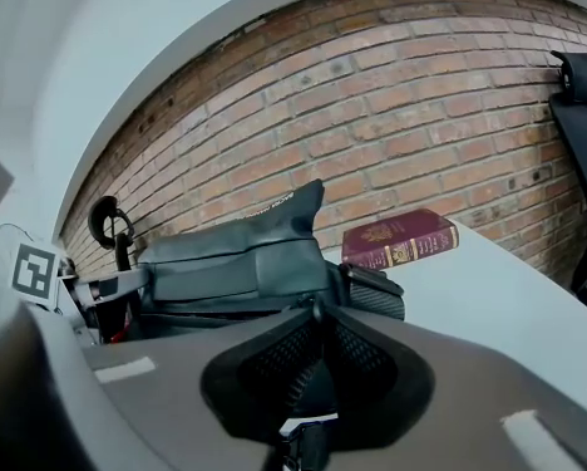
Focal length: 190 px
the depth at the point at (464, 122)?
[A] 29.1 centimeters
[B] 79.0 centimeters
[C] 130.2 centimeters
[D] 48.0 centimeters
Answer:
[A] 29.1 centimeters
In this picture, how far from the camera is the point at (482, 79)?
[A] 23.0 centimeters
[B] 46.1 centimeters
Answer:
[A] 23.0 centimeters
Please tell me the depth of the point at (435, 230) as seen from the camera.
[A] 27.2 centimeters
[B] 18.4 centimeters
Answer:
[A] 27.2 centimeters
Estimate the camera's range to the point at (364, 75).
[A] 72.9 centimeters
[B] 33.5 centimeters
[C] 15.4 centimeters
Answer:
[B] 33.5 centimeters
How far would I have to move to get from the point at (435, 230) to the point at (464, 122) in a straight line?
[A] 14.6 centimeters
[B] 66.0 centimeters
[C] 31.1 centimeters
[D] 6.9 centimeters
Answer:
[C] 31.1 centimeters
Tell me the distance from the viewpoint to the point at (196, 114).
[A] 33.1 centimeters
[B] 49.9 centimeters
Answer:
[B] 49.9 centimeters
